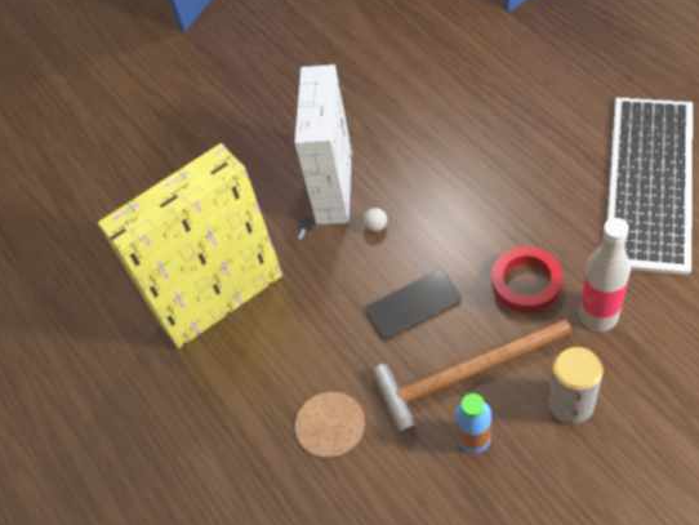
Question: Given the keyboard near (653, 182) and the bottle near (605, 279), return the one closer to the camera. Tell me briefly.
Answer: The bottle, it seems.

Question: How far into the scene is the point at (363, 121), counting from the camera? Answer in a sentence.
Answer: The point at (363, 121) sits about 1.68 metres away.

Question: I'd like the distance from the camera to the box near (324, 143). Tell me briefly.
Answer: About 1.38 metres from the camera.

Question: Estimate how far from the lens the point at (173, 332) is. Tell me briefly.
Answer: Roughly 1.42 metres from the viewpoint.

Question: What's the depth to the point at (288, 441)? Answer in a sentence.
Answer: That's 1.34 metres.

Question: Taking depth into account, what's the distance between the box near (324, 143) and the bottle near (605, 279)? Tell me briefly.
Answer: Around 0.46 metres, point to point.

Question: Not the pixel distance, the real one: how far is the point at (431, 297) from the keyboard near (653, 182)? Tell me briefly.
Answer: Roughly 0.42 metres.

